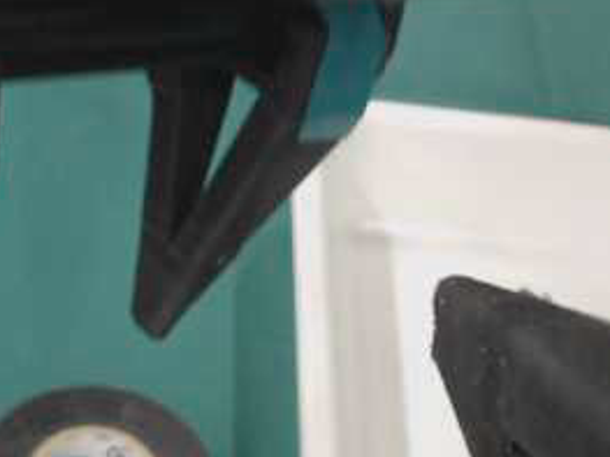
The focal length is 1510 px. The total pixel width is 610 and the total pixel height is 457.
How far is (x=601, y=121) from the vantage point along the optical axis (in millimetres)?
582

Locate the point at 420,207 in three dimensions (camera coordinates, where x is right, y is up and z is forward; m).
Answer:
(0.039, 0.007, 0.513)

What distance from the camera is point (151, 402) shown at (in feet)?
1.370

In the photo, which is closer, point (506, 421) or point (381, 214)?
point (506, 421)

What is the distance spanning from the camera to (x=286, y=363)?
1.530 feet

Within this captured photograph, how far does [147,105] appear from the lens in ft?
1.770

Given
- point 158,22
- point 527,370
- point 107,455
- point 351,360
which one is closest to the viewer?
point 527,370

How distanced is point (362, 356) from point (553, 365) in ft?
1.159

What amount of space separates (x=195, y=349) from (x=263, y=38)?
8.14 inches

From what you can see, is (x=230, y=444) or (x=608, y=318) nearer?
(x=230, y=444)

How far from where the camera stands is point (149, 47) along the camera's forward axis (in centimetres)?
25.9

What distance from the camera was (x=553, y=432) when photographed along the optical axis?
0.122m

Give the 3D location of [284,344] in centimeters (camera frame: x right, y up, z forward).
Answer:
(-0.7, -3.6, 47.2)

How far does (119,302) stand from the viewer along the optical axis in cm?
47.2

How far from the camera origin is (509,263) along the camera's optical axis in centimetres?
51.7

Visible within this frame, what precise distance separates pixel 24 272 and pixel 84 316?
2.6 centimetres

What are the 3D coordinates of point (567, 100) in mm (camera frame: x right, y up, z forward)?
(101, 49, 587)

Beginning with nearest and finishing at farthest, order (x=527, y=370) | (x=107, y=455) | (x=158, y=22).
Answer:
(x=527, y=370) → (x=158, y=22) → (x=107, y=455)

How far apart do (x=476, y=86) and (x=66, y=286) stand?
0.193 metres

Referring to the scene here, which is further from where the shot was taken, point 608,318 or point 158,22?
point 608,318

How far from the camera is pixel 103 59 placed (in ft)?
0.840

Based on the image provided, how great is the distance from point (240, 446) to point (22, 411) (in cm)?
6.8

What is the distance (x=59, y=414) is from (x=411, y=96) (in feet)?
0.720
